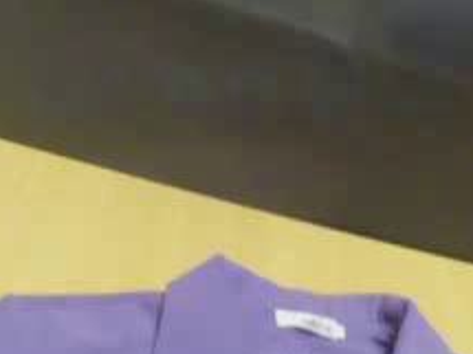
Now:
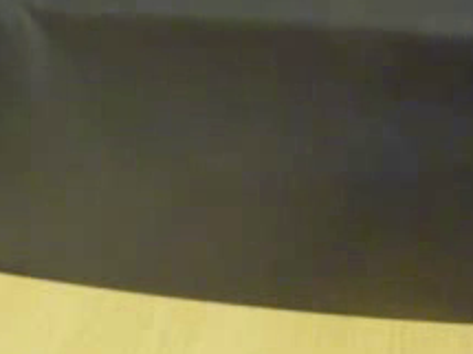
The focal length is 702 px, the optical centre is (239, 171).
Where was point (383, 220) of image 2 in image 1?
[199, 125]
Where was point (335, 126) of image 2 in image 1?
[183, 59]
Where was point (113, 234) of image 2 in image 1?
[17, 106]
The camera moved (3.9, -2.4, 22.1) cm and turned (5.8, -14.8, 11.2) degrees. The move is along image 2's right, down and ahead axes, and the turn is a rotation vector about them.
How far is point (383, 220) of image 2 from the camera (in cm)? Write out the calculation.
Match in image 1: (199, 125)
Lens distortion: too large to triangulate
Depth ~ 40.2 cm
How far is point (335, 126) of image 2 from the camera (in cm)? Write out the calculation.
Match in image 1: (183, 59)
Lens distortion: too large to triangulate
Depth ~ 38.5 cm
